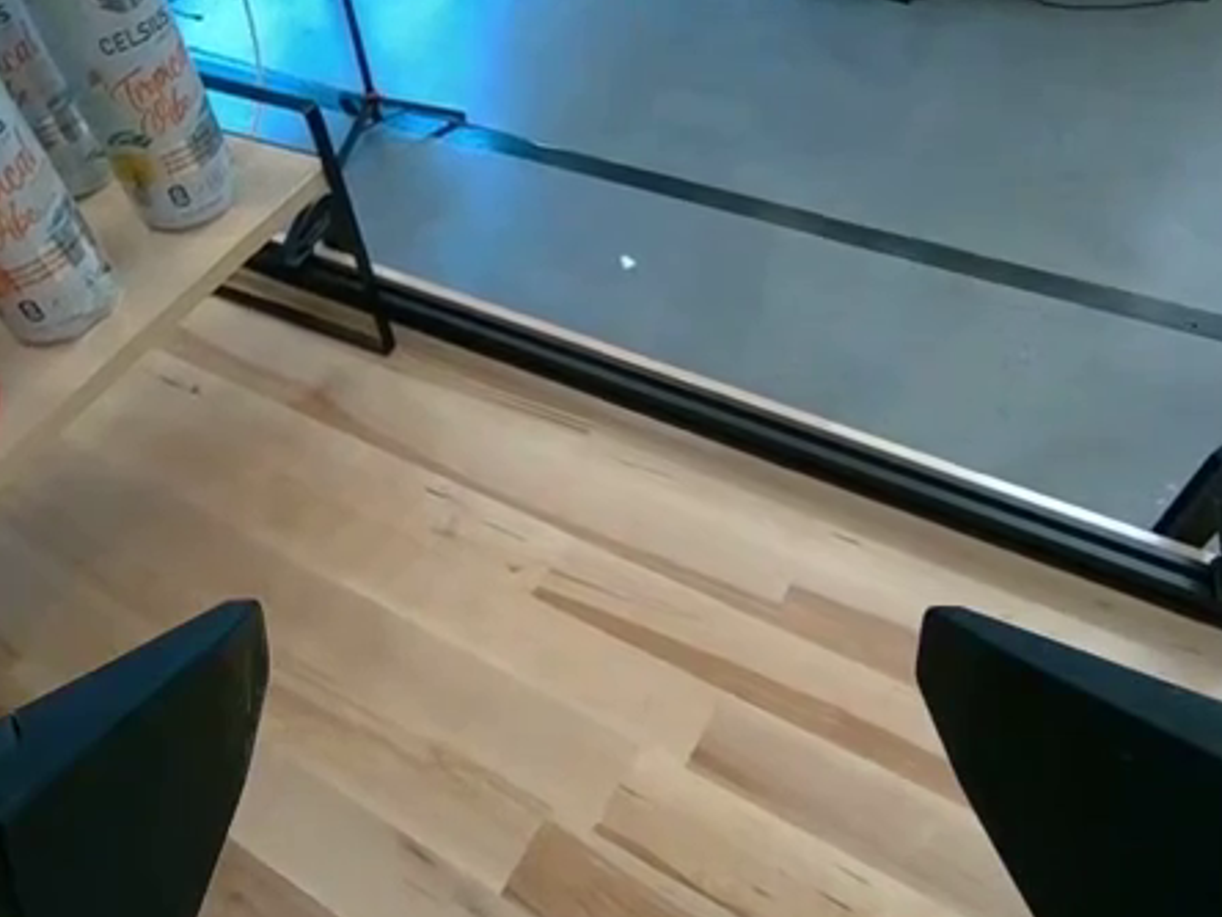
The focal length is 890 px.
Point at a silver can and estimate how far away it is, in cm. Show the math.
Pixel: (149, 150)
Edge pixels: (89, 119), (195, 66)
Span in the image = √((195 − 89)² + (119 − 66)²) = 119 px
Real span ≈ 5.5 cm
Distance = focal length × real span ÷ span in the image = 890 × 5.5 ÷ 119 = 41.1 cm
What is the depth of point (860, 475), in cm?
49.1
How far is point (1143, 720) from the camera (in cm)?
7.5
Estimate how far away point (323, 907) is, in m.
0.394
